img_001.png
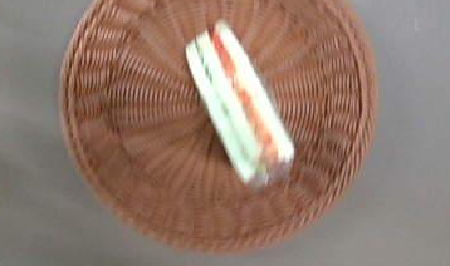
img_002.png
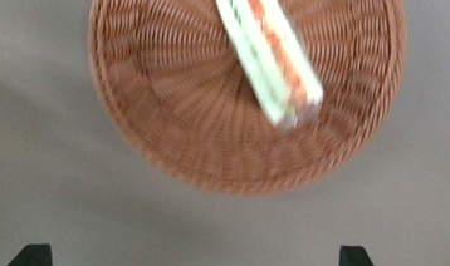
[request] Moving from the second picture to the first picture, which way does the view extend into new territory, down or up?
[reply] up
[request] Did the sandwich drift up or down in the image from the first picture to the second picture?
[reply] up
